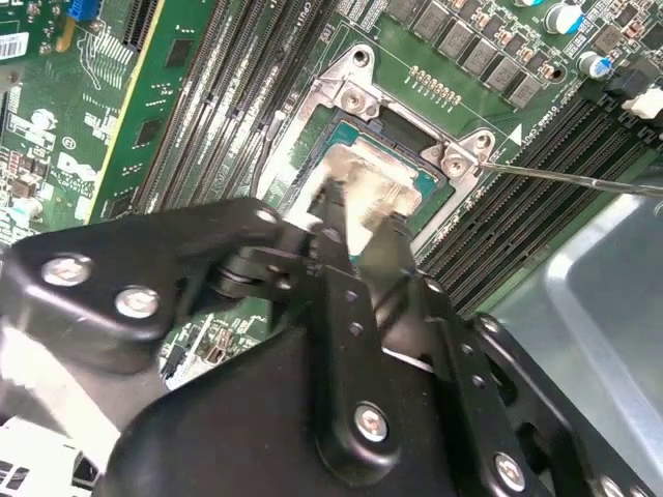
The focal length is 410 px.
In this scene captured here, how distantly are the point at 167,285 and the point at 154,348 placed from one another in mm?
12

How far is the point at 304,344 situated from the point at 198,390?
24mm

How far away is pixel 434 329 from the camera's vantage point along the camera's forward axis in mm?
101

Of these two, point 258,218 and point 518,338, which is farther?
point 518,338

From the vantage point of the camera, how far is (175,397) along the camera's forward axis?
5.9 centimetres

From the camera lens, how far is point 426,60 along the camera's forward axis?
0.464ft

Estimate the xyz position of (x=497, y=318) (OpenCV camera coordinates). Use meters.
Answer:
(0.082, 0.035, 0.199)

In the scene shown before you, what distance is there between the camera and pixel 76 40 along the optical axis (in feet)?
0.47

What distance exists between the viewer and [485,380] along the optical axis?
0.286ft

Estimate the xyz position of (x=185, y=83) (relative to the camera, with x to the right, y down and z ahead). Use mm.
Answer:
(-51, -58, 145)

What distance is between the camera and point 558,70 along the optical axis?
142 millimetres

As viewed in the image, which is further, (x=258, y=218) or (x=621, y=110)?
(x=621, y=110)

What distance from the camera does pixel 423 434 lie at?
0.243 ft

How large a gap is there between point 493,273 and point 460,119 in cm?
7.5

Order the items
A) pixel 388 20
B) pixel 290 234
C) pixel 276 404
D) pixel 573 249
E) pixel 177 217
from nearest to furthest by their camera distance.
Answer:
pixel 276 404
pixel 177 217
pixel 290 234
pixel 388 20
pixel 573 249

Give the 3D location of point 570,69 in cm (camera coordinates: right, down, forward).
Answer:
(8.4, -6.2, 14.2)

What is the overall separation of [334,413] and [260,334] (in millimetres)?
165

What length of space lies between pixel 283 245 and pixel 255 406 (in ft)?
0.17

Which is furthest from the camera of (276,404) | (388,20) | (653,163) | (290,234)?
(653,163)

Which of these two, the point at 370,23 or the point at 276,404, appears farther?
the point at 370,23

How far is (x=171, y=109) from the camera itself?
0.482ft

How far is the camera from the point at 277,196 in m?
0.17
